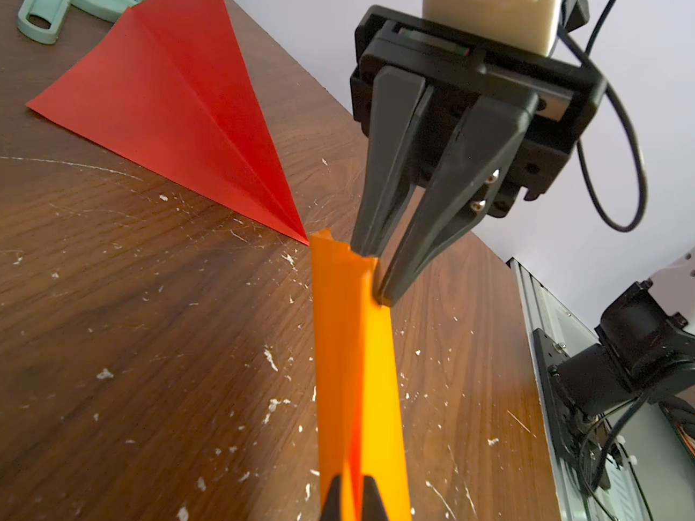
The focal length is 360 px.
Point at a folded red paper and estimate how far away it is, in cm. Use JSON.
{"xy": [178, 94], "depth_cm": 30.4}
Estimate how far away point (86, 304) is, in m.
0.164
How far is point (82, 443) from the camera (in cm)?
13.5
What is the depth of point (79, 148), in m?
0.215
